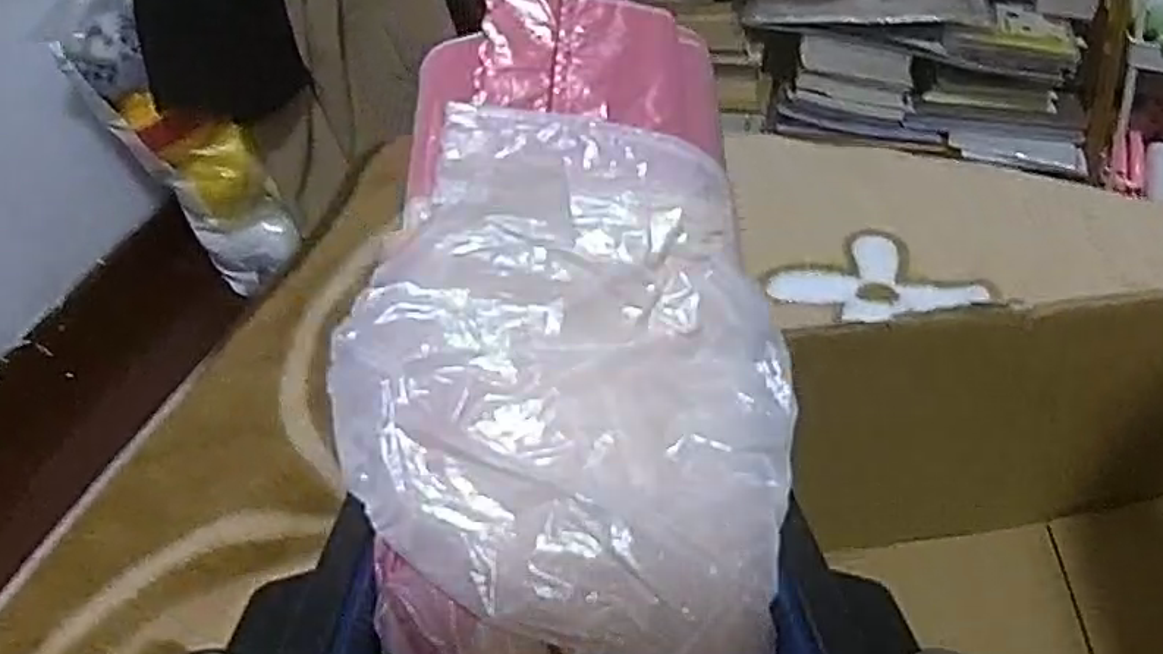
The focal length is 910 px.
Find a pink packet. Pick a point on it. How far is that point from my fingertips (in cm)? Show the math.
Where the fingertips would meet: at (567, 506), depth ≈ 13.1 cm
Pink packet: at (571, 606), depth ≈ 9.0 cm
Ahead = object depth - fingertip depth = 9.0 - 13.1 = -4.1 cm
Right of the fingertips ≈ 0.0 cm
Down from the fingertips ≈ 0.0 cm
Total distance = sqrt(ahead^2 + right^2 + down^2) = sqrt((-4.1)^2 + 0.0^2 + 0.0^2) = 4.1 cm
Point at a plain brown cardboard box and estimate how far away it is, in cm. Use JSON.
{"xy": [1143, 459], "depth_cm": 27.3}
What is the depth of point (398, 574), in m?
0.096
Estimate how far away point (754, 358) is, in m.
0.103
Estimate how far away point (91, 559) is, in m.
0.350
